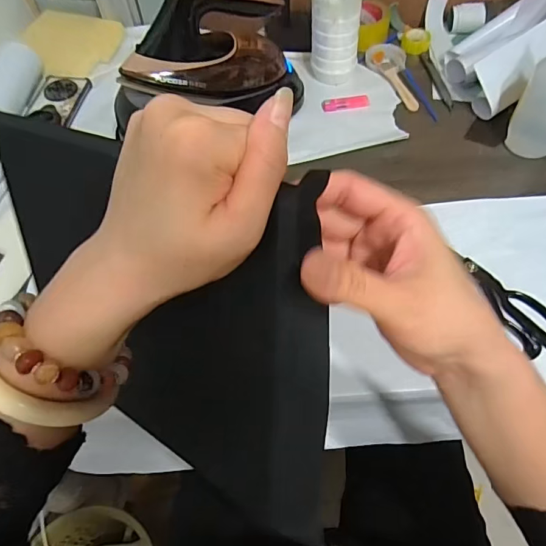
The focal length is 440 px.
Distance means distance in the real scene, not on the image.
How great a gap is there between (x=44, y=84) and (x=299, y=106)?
1.412 feet

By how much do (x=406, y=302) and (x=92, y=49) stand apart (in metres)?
0.92

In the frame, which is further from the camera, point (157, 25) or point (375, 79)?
point (375, 79)

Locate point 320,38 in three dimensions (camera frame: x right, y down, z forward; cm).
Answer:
(7.8, -37.6, 70.9)

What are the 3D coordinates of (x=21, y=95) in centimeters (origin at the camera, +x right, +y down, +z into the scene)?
(-40.0, -28.5, 73.9)

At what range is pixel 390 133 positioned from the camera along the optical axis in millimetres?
686

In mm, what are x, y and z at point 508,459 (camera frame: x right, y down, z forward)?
(147, 116, 262)

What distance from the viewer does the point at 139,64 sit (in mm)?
594

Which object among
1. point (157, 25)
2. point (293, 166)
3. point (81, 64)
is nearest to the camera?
point (157, 25)

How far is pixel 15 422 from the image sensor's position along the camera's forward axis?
23.0cm

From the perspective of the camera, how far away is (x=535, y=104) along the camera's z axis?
1.949 feet

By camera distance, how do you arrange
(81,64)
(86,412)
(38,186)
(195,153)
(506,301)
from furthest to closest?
(81,64)
(506,301)
(38,186)
(86,412)
(195,153)

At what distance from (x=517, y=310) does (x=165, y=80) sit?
0.54 meters

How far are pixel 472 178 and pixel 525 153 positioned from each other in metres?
0.08

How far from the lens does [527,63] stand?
2.102 ft

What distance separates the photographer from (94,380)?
22.8 centimetres

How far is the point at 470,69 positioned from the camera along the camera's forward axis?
2.216 ft

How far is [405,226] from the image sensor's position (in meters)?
0.23

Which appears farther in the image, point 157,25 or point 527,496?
point 157,25

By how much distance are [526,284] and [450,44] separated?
526mm

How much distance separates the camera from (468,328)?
0.721 ft

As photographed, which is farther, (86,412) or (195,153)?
(86,412)

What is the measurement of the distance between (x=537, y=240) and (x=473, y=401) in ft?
1.29
